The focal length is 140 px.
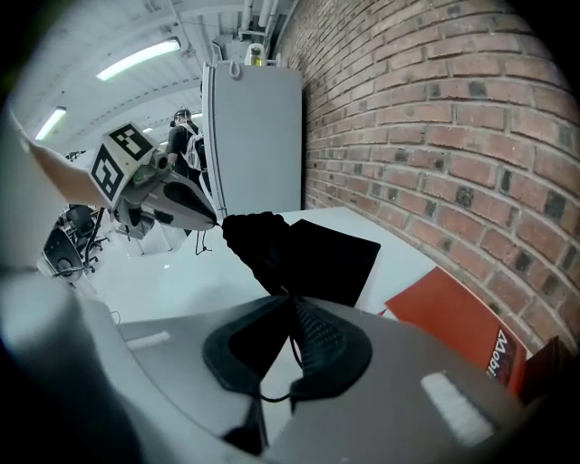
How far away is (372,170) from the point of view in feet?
1.336

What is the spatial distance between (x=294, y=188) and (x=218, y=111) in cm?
61.8

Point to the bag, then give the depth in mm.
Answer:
(312,254), 281 mm

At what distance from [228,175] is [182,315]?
71.7 cm

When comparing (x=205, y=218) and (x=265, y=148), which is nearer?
(x=205, y=218)

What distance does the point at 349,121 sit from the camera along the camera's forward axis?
0.437 m

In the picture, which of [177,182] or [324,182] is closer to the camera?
[177,182]

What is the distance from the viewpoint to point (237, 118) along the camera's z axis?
0.569m

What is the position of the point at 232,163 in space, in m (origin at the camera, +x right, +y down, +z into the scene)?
(-0.331, -0.362, 0.670)

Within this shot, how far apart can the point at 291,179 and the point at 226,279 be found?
735 millimetres

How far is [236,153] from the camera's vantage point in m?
0.653

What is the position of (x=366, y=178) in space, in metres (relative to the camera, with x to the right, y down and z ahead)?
(0.263, -0.181, 0.438)

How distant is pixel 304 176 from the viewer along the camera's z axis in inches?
37.07

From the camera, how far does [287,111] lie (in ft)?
2.055

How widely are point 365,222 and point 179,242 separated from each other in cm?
215.6

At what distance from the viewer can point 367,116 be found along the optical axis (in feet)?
1.157

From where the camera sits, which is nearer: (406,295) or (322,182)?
(406,295)

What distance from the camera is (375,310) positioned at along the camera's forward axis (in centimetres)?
16.9
